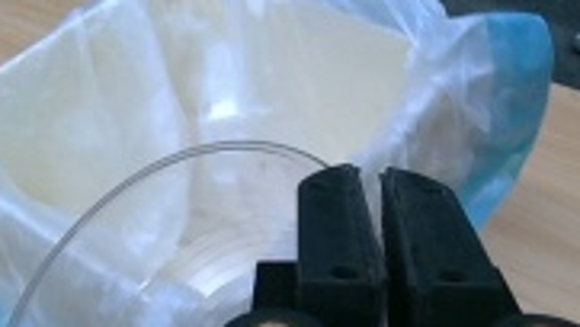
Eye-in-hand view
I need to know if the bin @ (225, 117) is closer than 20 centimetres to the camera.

No

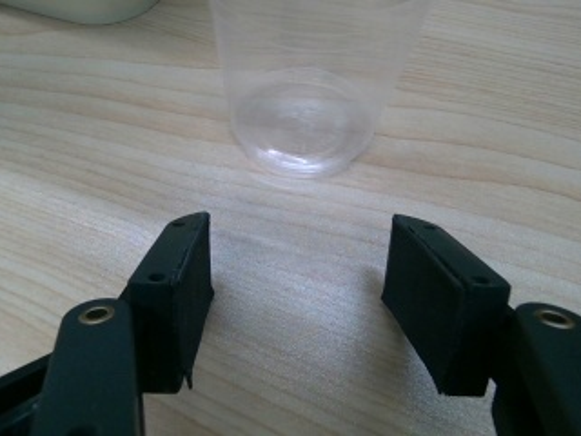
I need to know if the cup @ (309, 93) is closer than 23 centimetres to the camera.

Yes

